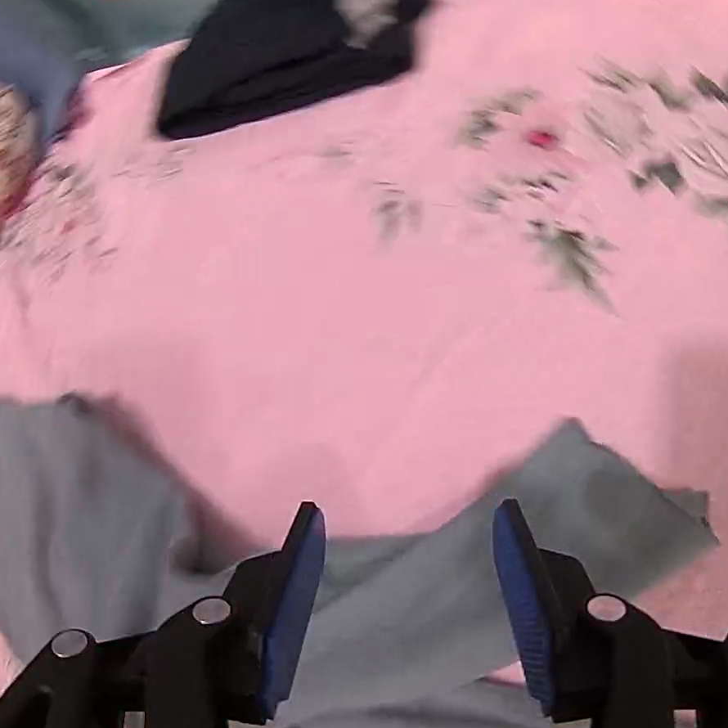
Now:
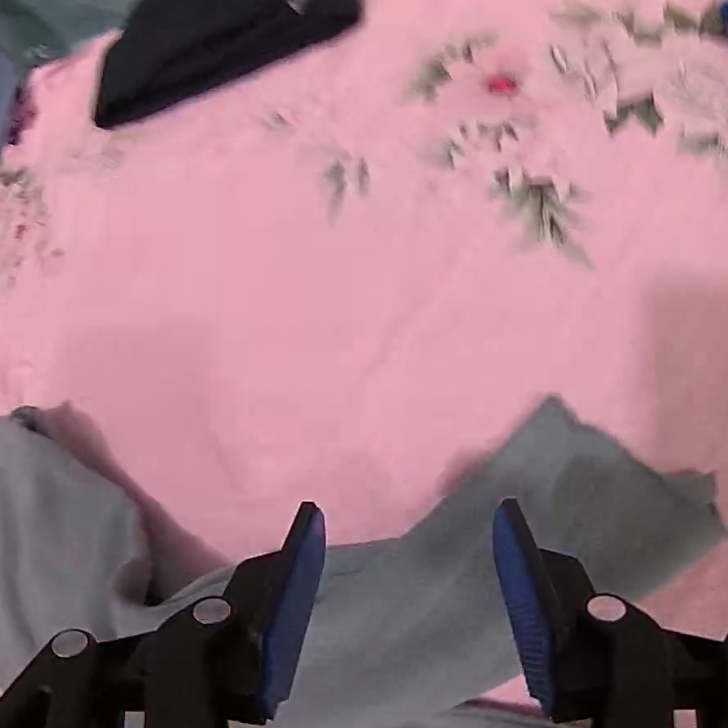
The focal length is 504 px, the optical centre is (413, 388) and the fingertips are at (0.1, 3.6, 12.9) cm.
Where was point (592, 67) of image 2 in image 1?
[624, 129]
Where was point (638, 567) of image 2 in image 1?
[633, 569]
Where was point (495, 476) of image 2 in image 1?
[521, 483]
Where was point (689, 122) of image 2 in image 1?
[707, 185]
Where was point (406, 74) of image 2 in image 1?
[456, 121]
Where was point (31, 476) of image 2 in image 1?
[75, 460]
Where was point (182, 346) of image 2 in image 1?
[231, 350]
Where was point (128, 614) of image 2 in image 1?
[179, 585]
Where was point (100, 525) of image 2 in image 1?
[146, 510]
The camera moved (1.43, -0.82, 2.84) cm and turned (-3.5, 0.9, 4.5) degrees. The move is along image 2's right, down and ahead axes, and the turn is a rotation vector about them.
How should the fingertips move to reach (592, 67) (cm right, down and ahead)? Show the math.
Match in image 1: (624, 129)
Lens distortion: too large to triangulate
Estimated depth ≈ 23.1 cm
Right of the camera ≈ 10.2 cm
Down from the camera ≈ -18.2 cm
Offset = (right, down, depth) − fingertips = (10.2, -18.2, 23.1) − (0.1, 3.6, 12.9) = (10.1, -21.8, 10.2) cm
Is that point where the fingertips would close? no
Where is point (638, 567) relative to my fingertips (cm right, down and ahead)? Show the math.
Match in image 1: (633, 569)
Lens distortion: large, but it has little effect on this depth
Without the rotation = (633, 569) rotated by (3.5, -0.9, -4.5) degrees = (632, 517)
Parallax in y = 517 − 567 = -50 px
Pixels from centre = 517 − 388 = 129 px
Depth = (focal length × move down − pixels from centre × move ahead) / parallax = (504 × (-0.82) − 129 × 2.84) / (-50) = (-413.28 − 366.36) / (-50) = -779.64 / (-50) = 15.6 cm
Right of the camera ≈ 7.9 cm
Down from the camera ≈ 6.3 cm
Offset = (right, down, depth) − fingertips = (7.9, 6.3, 15.6) − (0.1, 3.6, 12.9) = (7.8, 2.7, 2.7) cm
Is that point where the fingertips would close? no
